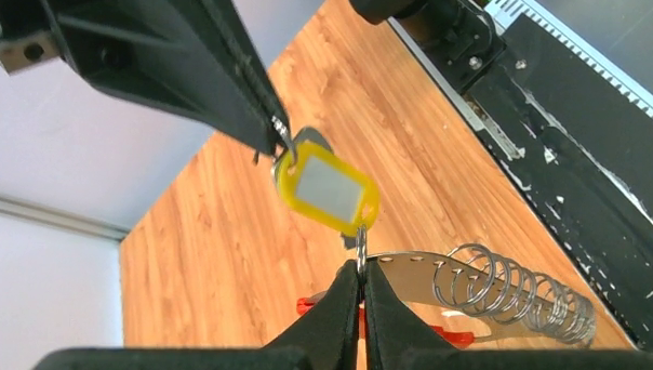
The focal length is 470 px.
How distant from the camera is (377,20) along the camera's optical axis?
0.48 meters

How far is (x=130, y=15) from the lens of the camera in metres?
0.15

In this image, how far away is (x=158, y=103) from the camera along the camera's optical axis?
0.16 m

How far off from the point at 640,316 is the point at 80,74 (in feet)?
1.22

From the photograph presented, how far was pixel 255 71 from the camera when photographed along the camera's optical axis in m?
0.14

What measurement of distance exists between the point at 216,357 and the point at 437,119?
1.667ft

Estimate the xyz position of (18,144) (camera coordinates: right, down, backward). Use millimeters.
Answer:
(-530, -69, -852)

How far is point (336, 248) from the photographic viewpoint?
560 millimetres

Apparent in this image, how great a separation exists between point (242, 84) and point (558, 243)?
1.119 feet

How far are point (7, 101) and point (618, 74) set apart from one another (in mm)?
866

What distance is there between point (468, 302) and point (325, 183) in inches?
2.57

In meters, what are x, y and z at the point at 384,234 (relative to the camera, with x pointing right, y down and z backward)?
(0.065, 0.055, -0.516)

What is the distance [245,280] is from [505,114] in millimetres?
413

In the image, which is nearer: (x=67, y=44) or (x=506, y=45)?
(x=67, y=44)

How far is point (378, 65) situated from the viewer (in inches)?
24.29

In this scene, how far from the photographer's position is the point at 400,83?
0.58 m

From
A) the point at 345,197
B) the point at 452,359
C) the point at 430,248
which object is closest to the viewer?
the point at 452,359

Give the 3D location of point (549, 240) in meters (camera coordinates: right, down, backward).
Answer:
(0.192, 0.048, -0.385)

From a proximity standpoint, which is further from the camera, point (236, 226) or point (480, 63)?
point (236, 226)

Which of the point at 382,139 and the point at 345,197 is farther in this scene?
the point at 382,139

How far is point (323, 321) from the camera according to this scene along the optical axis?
9.4 cm

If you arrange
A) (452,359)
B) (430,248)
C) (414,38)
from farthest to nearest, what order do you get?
1. (414,38)
2. (430,248)
3. (452,359)

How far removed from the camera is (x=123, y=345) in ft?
2.83
